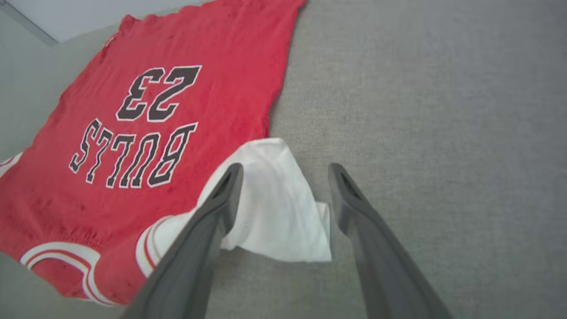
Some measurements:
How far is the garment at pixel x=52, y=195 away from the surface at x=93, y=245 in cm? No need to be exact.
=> It comes to 10 cm.
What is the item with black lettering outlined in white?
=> A sports jersey
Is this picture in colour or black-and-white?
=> Colour
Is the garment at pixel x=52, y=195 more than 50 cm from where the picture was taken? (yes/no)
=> No
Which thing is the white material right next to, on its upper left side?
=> The white material is next to the red fabric with the number 23 on it.
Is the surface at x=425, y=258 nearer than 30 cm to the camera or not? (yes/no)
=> Yes
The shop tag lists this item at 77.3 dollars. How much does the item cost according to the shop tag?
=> 77.3 dollars
